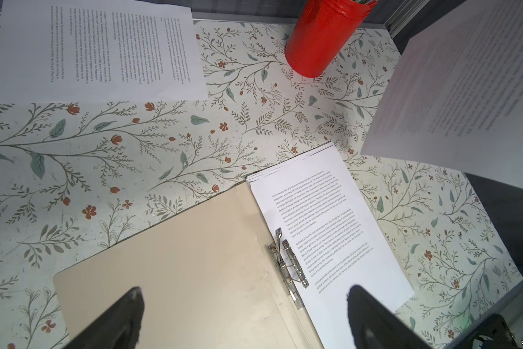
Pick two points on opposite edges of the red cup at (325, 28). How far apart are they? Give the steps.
Physical size ≈ 9.9 cm
Endpoints: (303, 11), (344, 43)
Size in pixels = √((344 - 303)² + (43 - 11)²) = 52 px
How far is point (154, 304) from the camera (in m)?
0.269
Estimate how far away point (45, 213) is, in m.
0.265
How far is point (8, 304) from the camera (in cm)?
23.1
